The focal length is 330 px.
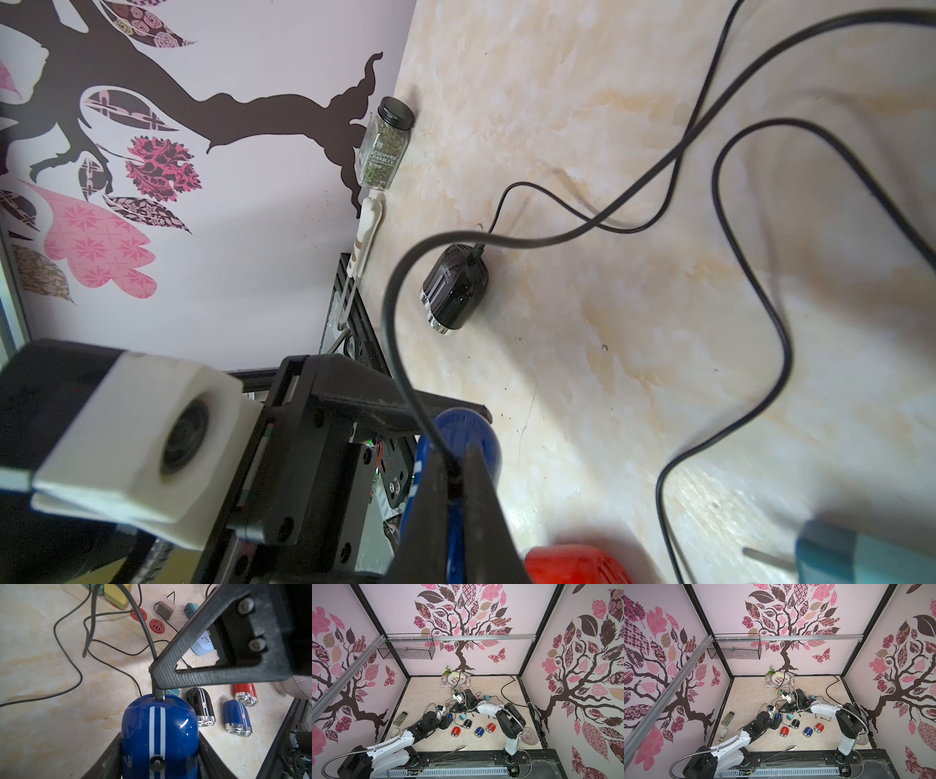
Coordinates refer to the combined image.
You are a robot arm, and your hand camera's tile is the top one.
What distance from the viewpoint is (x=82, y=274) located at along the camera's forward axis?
476 millimetres

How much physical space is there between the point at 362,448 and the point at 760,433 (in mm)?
183

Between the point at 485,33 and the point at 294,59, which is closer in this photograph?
the point at 485,33

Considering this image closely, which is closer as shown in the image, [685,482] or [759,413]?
[759,413]

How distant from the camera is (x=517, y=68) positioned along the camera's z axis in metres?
0.263

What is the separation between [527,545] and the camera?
0.750 ft

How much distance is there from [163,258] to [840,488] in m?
0.716

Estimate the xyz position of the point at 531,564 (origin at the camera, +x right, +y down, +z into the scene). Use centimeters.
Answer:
(4.4, 15.4, 19.1)

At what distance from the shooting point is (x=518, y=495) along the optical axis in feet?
0.778

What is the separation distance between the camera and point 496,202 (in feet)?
0.898

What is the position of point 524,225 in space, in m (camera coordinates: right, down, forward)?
(0.052, -0.040, 0.248)

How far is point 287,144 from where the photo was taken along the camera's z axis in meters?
0.506

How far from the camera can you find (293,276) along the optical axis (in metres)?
0.625

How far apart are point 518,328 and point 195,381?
0.198 m

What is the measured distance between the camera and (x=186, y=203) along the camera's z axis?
48.6cm

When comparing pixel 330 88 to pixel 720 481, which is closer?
pixel 720 481

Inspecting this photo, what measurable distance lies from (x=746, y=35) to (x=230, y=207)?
0.608 m
